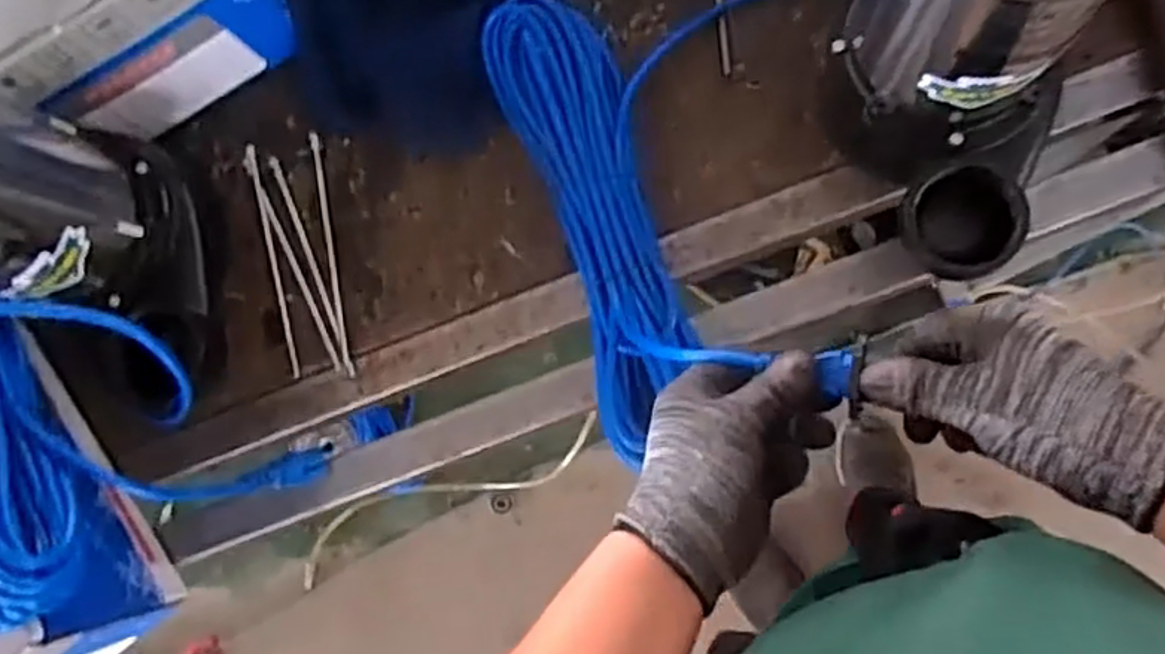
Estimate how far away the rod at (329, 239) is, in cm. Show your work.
Edge pixels: (310, 134), (344, 375)
Physical span ≈ 19.5 cm
Span in the image = √((344 − 310)² + (375 − 134)²) = 243 px
Focal length ≈ 910 px
Depth = focal length × physical span / span in the image = 910 × 19.5 / 243 = 73.0 cm
